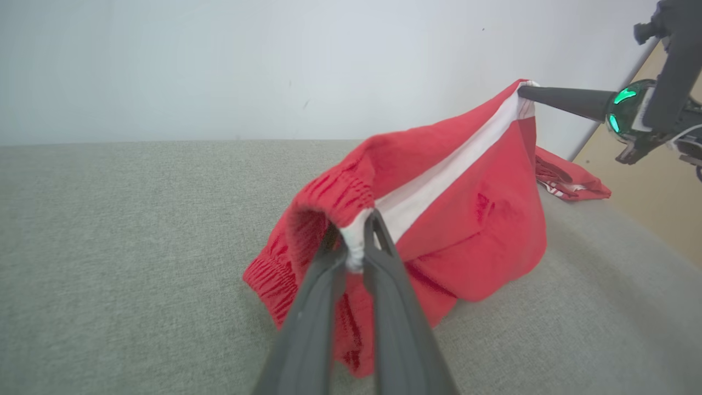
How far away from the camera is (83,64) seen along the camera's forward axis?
12.98 inches

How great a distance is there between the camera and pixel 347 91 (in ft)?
1.72

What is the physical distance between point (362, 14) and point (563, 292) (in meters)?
0.50

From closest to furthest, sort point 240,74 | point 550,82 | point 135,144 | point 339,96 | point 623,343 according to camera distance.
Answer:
point 623,343, point 135,144, point 240,74, point 339,96, point 550,82

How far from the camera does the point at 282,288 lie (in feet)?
0.46

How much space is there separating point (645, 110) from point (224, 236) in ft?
1.06

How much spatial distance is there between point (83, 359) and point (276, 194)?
169mm

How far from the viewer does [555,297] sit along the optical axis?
0.24 metres

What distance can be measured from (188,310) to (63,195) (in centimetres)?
15.1

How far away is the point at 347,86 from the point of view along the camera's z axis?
51.6cm

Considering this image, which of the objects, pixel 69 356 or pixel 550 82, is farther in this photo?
pixel 550 82

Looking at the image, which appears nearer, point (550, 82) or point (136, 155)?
point (136, 155)

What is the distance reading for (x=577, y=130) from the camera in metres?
0.97

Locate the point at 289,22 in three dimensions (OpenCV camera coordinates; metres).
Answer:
(-0.096, -0.292, 0.410)

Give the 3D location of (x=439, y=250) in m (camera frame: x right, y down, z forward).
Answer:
(0.058, 0.027, 0.175)

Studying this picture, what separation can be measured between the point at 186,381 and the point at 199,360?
1.1cm

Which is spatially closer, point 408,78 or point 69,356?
point 69,356

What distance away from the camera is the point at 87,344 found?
0.413ft

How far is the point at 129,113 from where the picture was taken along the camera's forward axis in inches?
15.28

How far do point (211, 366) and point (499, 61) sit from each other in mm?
807

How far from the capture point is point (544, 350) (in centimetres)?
19.7

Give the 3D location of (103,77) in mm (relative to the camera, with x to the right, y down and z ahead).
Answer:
(-341, -181, 348)

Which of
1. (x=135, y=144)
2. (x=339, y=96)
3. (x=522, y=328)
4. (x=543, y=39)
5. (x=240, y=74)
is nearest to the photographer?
(x=522, y=328)
